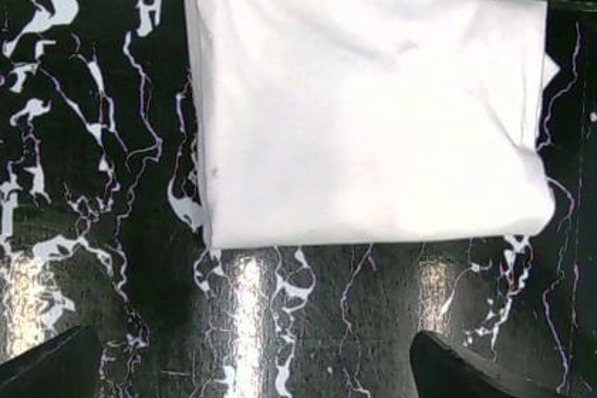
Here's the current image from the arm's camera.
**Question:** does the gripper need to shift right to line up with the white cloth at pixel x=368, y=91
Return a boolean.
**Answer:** True

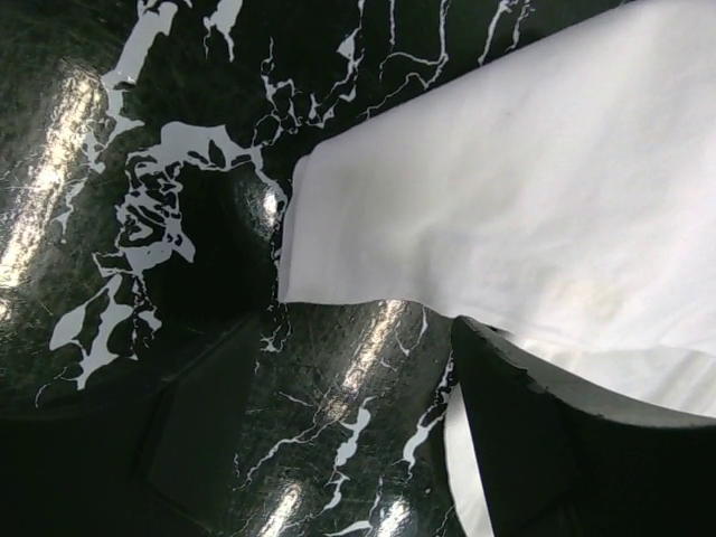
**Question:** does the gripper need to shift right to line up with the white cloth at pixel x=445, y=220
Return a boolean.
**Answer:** True

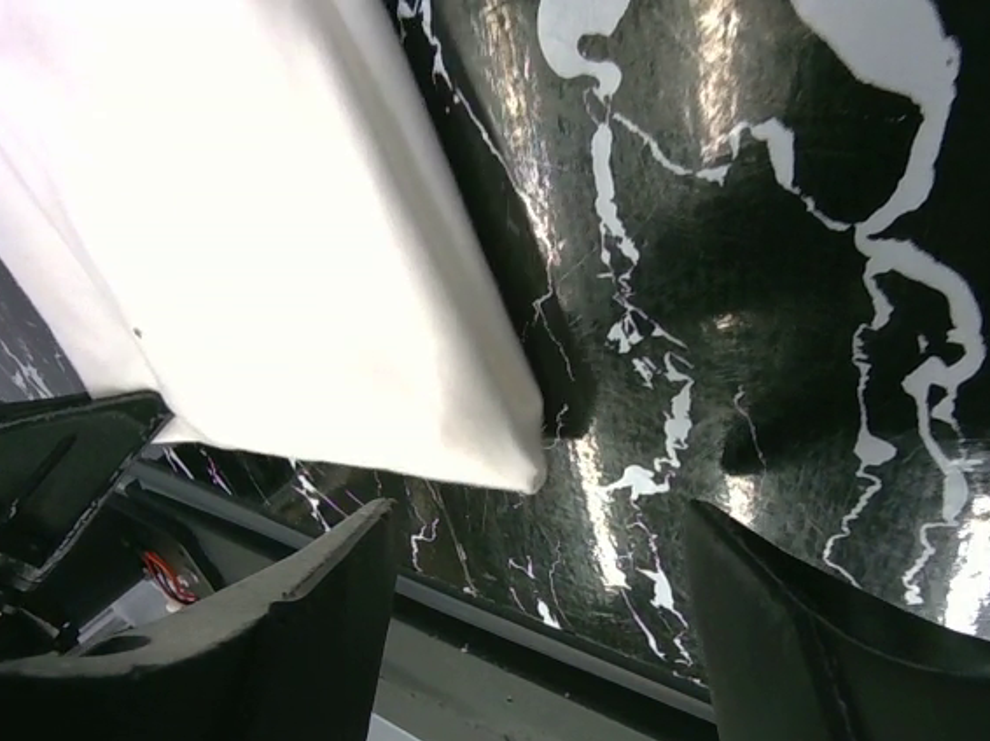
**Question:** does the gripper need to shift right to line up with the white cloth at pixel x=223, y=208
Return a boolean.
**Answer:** False

